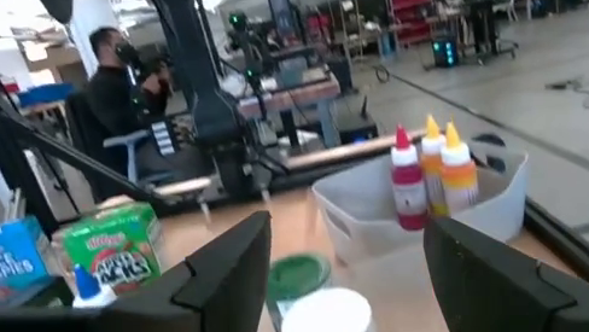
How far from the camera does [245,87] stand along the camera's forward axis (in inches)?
81.97

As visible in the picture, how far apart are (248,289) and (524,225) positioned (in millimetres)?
394

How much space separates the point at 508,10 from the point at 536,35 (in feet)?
1.88

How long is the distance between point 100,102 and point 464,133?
104.56 inches

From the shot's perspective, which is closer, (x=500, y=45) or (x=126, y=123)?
(x=126, y=123)

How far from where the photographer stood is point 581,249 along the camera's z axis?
1.052 ft

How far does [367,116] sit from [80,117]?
1725 mm

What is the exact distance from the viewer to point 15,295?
0.42 m

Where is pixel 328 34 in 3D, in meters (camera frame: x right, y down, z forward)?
(0.488, -1.847, 5.456)

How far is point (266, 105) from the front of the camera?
188.3 centimetres

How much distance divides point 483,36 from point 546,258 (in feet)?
20.20

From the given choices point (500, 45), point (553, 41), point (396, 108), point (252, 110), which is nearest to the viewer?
point (252, 110)

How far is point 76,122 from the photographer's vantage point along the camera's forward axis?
7.447 feet

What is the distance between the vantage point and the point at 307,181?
0.67 metres

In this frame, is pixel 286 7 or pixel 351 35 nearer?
pixel 286 7

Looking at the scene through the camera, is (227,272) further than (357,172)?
No

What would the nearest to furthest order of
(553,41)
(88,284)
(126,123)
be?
1. (88,284)
2. (126,123)
3. (553,41)

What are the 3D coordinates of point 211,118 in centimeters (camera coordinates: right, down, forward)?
(-13.0, -7.5, 62.6)

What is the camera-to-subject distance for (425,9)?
5.40m

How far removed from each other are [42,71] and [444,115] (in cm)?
470.5

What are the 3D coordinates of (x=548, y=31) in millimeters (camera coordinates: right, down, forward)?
(3729, -1967, 5495)

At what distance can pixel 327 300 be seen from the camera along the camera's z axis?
201 millimetres

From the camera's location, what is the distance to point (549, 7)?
5430 millimetres
